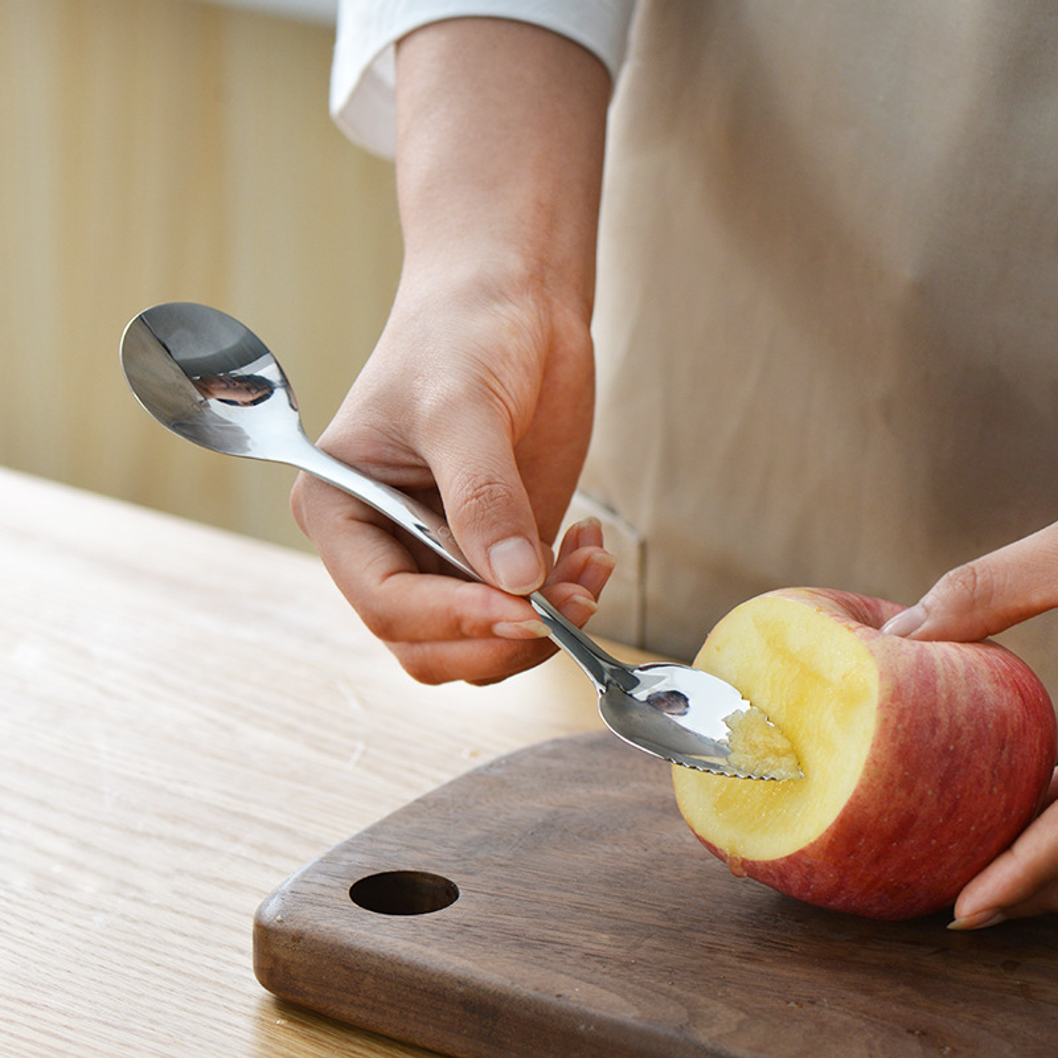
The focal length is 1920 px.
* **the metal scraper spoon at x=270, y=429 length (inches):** 6.8
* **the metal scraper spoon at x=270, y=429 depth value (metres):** 0.429
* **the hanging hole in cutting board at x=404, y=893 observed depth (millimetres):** 400
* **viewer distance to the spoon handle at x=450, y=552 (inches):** 16.1
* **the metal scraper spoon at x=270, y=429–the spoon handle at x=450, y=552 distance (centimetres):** 5.3
